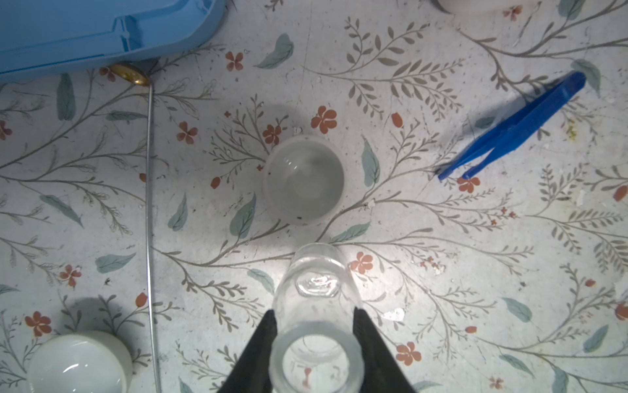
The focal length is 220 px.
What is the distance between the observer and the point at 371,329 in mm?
79

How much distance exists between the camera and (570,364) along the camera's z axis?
162 millimetres

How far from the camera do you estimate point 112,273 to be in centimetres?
16.1

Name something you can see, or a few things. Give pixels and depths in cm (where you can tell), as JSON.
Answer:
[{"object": "thin brass-tipped rod", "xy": [148, 204], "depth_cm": 15.2}, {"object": "small clear vial", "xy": [316, 299]}]

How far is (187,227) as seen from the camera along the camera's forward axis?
157mm

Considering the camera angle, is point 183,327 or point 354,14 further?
point 183,327

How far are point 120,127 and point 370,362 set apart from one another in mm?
194

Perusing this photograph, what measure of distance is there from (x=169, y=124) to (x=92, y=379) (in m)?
0.178

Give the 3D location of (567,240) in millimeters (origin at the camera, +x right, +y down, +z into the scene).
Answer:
(176, 28, 153)

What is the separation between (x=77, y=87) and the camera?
14.8 centimetres

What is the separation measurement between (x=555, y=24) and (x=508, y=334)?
0.647 ft

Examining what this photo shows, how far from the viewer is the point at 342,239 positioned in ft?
0.511

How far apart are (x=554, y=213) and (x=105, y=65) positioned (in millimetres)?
305

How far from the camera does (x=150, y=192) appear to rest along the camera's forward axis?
0.155 meters

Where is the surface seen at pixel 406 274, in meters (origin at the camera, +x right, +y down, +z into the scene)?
(0.066, 0.052, 0.158)

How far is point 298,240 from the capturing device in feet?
0.514
